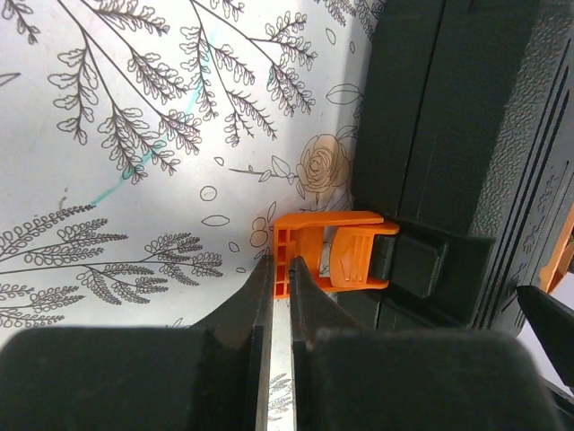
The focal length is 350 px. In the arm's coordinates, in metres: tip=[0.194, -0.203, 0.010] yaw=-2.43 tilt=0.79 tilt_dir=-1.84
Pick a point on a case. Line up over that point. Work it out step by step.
Case: pixel (466, 135)
Spot straight below the gripper: (273, 259)
Error right in the image ≈ 0.040 m
Error up in the image ≈ 0.058 m
Image right, in the arm's axes = (cos(yaw), sin(yaw)) = (cos(-2.43), sin(-2.43)) = (-0.757, -0.653)
Image up, in the arm's axes = (-sin(yaw), cos(yaw)) = (0.653, -0.757)
Move = error right × image right + error up × image up = 0.040 × (-0.757, -0.653) + 0.058 × (0.653, -0.757) = (0.008, -0.070) m
Goal = tip + move = (0.194, -0.203) + (0.008, -0.070) = (0.202, -0.273) m
Length of the move = √(0.008² + (-0.070)²) = 0.070 m
Already lined up (within 0.02 m)? 0.070 ≥ 0.02, so no
